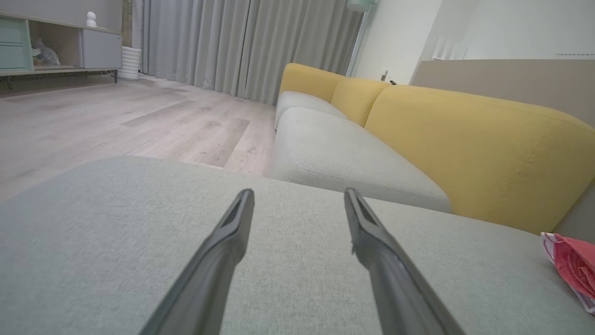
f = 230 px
Prompt: Could you figure out which of pixel (292,43) and pixel (454,219) is farther away?
Response: pixel (292,43)

Prompt: What is the distance between the camera and pixel (344,78)?
Response: 251.6 centimeters

Prompt: Depth reading at pixel (224,199)?
Response: 32.4 centimeters

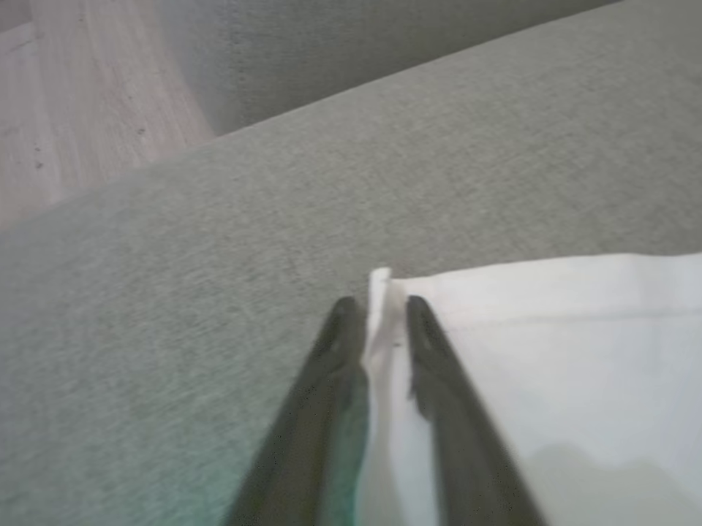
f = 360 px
Prompt: Could you figure out which of pixel (37,125) and pixel (485,24) is farther away?
Response: pixel (37,125)

Prompt: What is the distance between the camera and pixel (94,122)?
Response: 60.0 centimeters

Prompt: Depth reading at pixel (151,33)?
Response: 65.7 centimeters

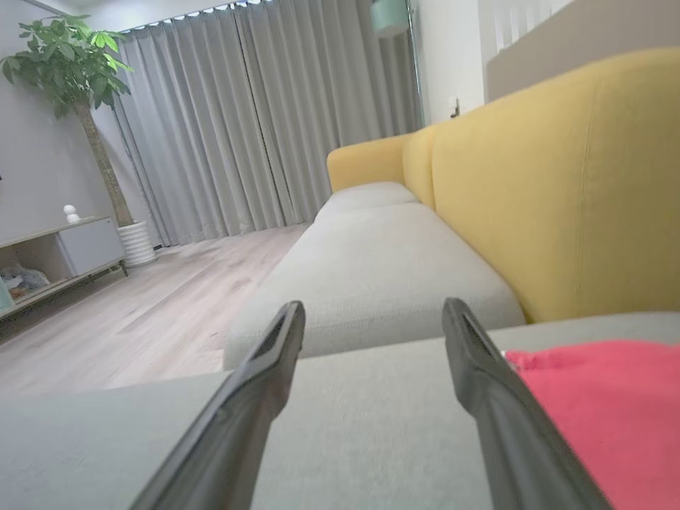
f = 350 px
Prompt: Could you figure out which of pixel (529,337) and the garment seen at (659,410) is farther away?
Response: pixel (529,337)

Prompt: What is the distance between the camera and pixel (673,351)?
Response: 19.5 centimeters

Prompt: Depth reading at pixel (44,309)?
Response: 247.7 centimeters

